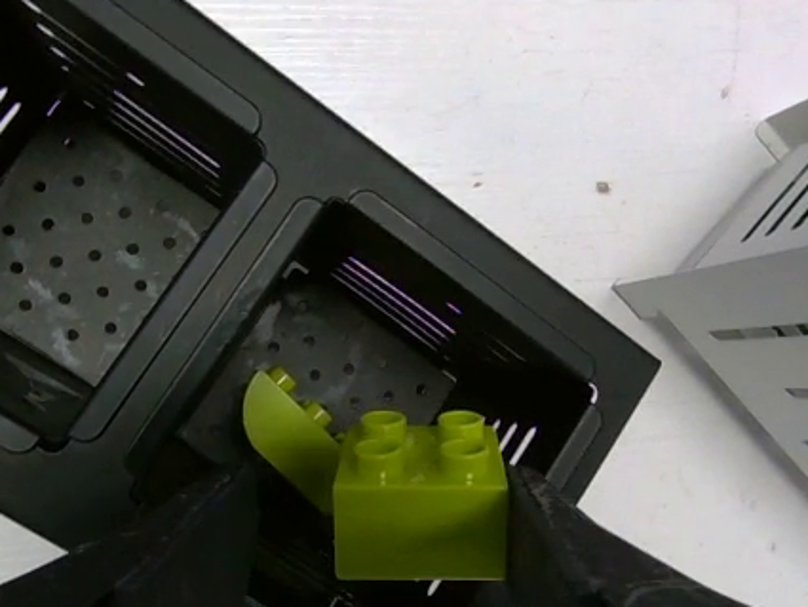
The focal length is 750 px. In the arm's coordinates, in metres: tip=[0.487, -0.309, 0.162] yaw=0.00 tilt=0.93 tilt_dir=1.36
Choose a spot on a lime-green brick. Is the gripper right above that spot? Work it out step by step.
Lime-green brick: at (421, 493)
Where the gripper would land: (377, 481)
Offset right in the picture ≈ 0.005 m
Offset up in the picture ≈ -0.001 m
Picture right, in the arm's axes = (cos(yaw), sin(yaw)) = (cos(0.00), sin(0.00)) = (1.000, 0.000)
Picture up, in the arm's axes = (-sin(yaw), cos(yaw)) = (0.000, 1.000)
Move = offset right * picture right + offset up * picture up = 0.005 * (1.000, 0.000) + (-0.001) * (0.000, 1.000) = (0.005, -0.001) m
Goal = tip + move = (0.487, -0.309) + (0.005, -0.001) = (0.492, -0.310) m
Length of the move = sqrt(0.005^2 + (-0.001)^2) = 0.005 m
Lined up (within 0.02 m)? 0.005 < 0.02, so yes
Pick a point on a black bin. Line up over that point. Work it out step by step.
Black bin: at (86, 217)
Where the gripper would land: (377, 481)
Offset right in the picture ≈ -0.072 m
Offset up in the picture ≈ 0.077 m
Picture right, in the arm's axes = (cos(yaw), sin(yaw)) = (cos(0.00), sin(0.00)) = (1.000, 0.000)
Picture up, in the arm's axes = (-sin(yaw), cos(yaw)) = (0.000, 1.000)
Move = offset right * picture right + offset up * picture up = -0.072 * (1.000, 0.000) + 0.077 * (0.000, 1.000) = (-0.072, 0.077) m
Goal = tip + move = (0.487, -0.309) + (-0.072, 0.077) = (0.415, -0.232) m
Length of the move = sqrt((-0.072)^2 + 0.077^2) = 0.105 m
Lined up before moving (within 0.02 m)? 0.105 >= 0.02, so no
